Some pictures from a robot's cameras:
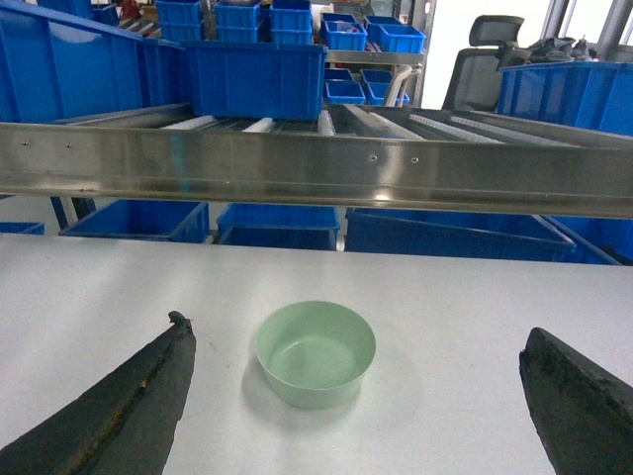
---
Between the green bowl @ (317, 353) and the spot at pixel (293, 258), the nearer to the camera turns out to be the green bowl @ (317, 353).
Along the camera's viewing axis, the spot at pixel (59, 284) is 20.7 inches out.
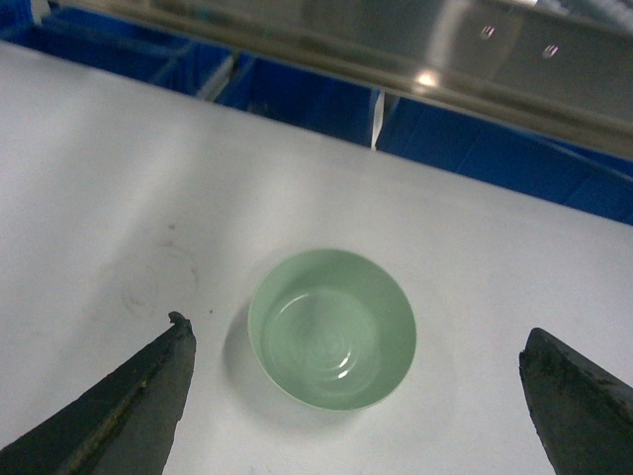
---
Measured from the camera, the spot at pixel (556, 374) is 3.4 inches away.
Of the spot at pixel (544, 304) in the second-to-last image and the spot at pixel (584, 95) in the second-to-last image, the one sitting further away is the spot at pixel (584, 95) in the second-to-last image.
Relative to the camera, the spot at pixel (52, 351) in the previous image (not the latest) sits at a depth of 16.8 inches.
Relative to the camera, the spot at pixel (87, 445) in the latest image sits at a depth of 2.4 inches.
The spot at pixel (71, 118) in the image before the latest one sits 26.5 inches from the camera.
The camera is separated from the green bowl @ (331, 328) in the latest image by 12.5 inches.
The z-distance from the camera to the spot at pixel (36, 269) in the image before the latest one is 21.7 inches.
